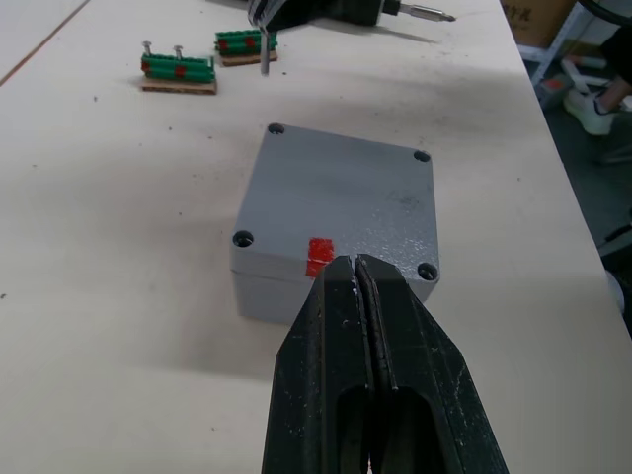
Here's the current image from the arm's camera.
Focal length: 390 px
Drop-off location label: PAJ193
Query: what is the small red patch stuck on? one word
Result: Box
Query: Report the depth value at the lid near (340, 193). Answer in a sentence.
Result: Its depth is about 15.6 cm.
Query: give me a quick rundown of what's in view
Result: A grey box with a screw hole at each corner of its lid sits on a pale tabletop, with a red patch on its front edge. Behind it are two green pieces with red marks on thin brown bases, and dark tools with metal tips near the top. Dark gripper fingers are in the foreground, and a person's shoe is visible off the table at the right.
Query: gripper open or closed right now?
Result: Closed, or nearly so
Query: The spot at (60, 48) and the spot at (438, 39): distance? Tell me briefly.
Result: Approximately 31.7 cm.
Query: Distance of the lid near (340, 193) relative to the spot at (420, 201)? Tell me briefly.
Result: Around 3.4 cm.
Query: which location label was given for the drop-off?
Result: PAJ193
